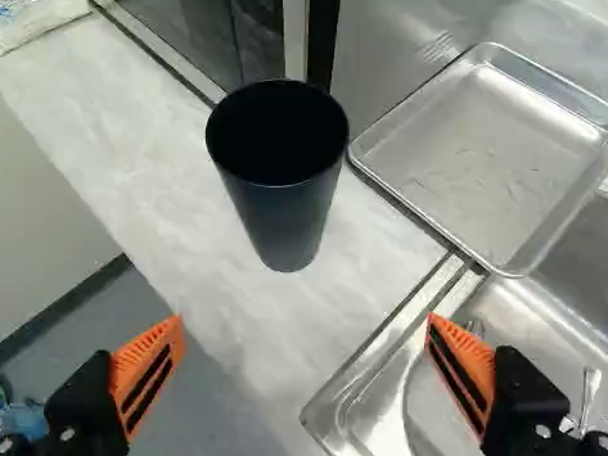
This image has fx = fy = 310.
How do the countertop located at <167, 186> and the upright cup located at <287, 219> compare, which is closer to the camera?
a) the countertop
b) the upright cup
b
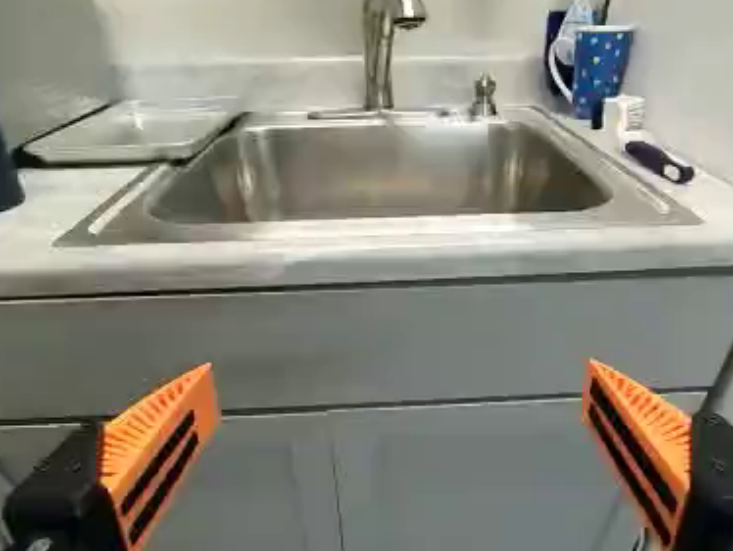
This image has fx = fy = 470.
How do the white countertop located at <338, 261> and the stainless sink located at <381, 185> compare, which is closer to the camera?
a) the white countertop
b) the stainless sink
a
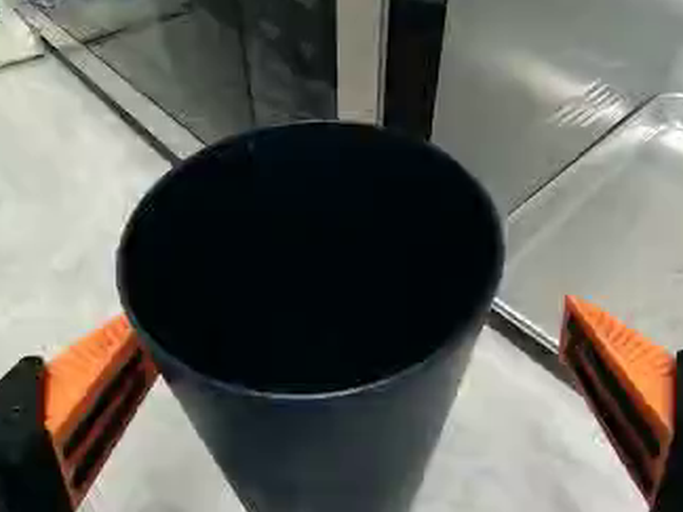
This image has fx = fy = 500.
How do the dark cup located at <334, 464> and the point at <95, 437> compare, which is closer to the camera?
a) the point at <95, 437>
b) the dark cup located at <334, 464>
b
